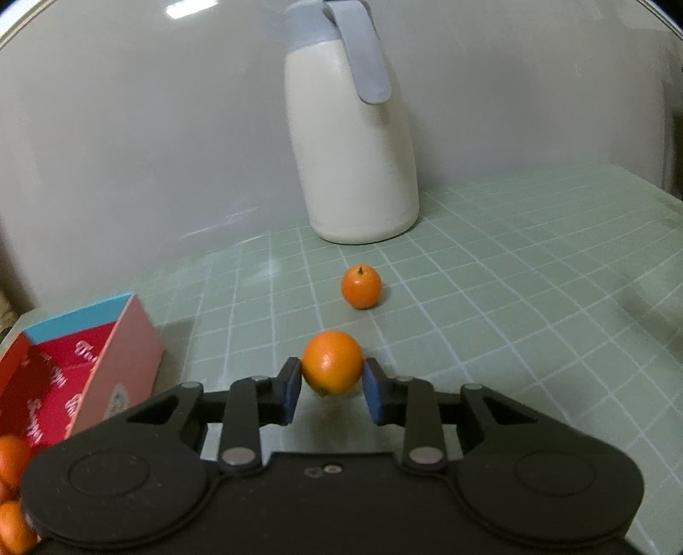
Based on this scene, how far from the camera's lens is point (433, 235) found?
0.319 m

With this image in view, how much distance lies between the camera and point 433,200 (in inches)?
16.00

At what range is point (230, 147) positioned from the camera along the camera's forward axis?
38.5cm

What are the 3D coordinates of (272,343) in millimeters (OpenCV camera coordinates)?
(-45, 39, 223)

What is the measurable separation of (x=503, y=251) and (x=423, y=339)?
5.44 inches

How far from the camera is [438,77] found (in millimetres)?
373

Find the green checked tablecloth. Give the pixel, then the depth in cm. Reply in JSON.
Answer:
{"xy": [512, 277], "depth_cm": 23.0}

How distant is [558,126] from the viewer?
1.399 ft

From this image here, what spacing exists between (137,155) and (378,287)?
39.0cm

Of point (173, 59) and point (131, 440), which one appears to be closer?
point (131, 440)

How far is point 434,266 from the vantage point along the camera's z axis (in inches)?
10.50

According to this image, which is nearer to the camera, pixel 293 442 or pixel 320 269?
pixel 293 442

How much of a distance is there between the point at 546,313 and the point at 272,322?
206 millimetres

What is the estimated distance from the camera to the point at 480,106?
0.401m

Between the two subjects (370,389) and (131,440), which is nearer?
(131,440)

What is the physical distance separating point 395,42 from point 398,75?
52 millimetres

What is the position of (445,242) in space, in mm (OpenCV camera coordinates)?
(108, -46, 300)

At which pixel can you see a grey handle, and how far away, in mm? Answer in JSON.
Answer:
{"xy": [364, 60], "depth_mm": 197}

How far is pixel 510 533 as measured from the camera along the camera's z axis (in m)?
0.034
